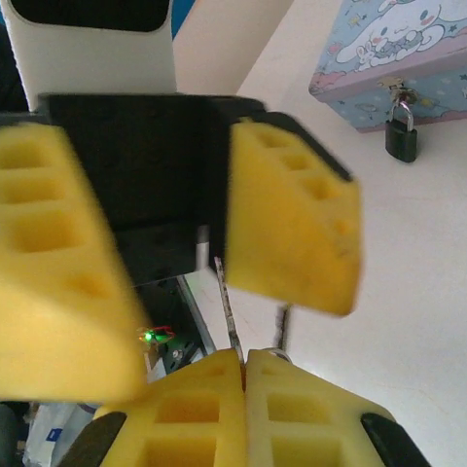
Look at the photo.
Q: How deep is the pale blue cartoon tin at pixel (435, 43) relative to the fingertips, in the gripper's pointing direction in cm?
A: 22.2
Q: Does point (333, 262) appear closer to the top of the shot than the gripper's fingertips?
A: yes
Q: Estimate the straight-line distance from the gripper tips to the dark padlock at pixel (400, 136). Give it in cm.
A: 28.6
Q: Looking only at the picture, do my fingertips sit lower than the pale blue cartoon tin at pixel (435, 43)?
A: yes
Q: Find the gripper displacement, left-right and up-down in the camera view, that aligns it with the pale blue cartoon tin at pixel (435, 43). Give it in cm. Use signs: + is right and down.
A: [+13.1, -7.2]
